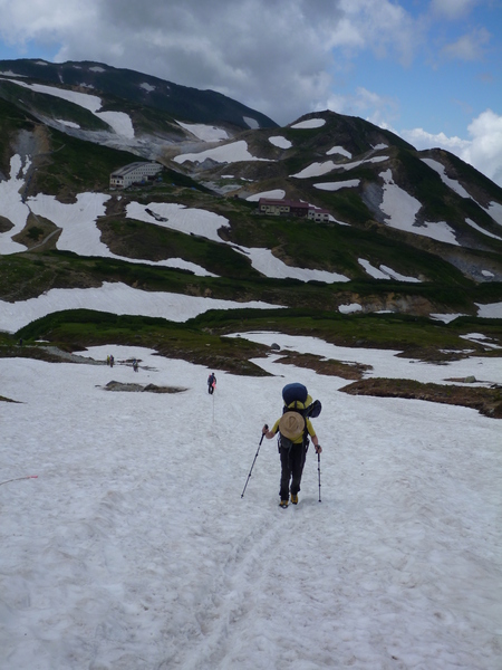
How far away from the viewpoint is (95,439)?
60.4 feet

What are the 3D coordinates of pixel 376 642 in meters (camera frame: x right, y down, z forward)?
(1.81, 4.42, 6.91)

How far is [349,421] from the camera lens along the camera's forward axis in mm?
24188

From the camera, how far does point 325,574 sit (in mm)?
9117

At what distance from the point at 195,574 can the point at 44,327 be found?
75270 millimetres

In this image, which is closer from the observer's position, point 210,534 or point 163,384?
point 210,534

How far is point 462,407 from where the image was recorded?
30.6 metres

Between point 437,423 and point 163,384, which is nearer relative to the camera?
point 437,423

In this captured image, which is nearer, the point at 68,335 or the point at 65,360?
the point at 65,360

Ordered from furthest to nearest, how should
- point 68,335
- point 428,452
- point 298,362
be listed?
point 68,335
point 298,362
point 428,452

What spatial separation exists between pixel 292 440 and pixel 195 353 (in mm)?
45163

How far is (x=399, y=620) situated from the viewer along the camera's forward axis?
741 cm

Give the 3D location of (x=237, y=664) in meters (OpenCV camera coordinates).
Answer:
(-0.19, 4.48, 6.52)

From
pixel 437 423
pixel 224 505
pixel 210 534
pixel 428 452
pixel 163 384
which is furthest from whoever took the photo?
pixel 163 384

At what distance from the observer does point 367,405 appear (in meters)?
29.1

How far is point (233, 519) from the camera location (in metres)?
11.8

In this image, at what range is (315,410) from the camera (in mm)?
12477

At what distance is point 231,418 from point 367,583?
1710 centimetres

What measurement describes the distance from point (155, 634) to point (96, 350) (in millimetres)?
58534

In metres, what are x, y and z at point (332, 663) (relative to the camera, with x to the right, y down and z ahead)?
(1.11, 4.44, 6.48)

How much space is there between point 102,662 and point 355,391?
32.4 m

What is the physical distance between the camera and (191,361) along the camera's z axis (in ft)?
179

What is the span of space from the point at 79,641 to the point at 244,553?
420cm
